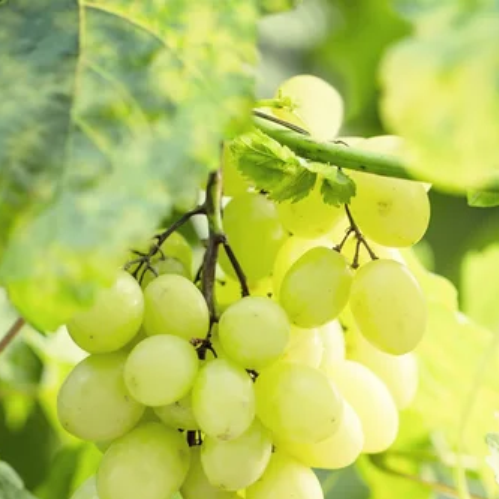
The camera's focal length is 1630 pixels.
Prompt: Is the ripe grape @ column 98, row 399's width bigger than 1cm?
Response: Yes.

Prompt: To pick up the green grape @ column 388, row 306, how wide is it across?
Response: 1.8cm.

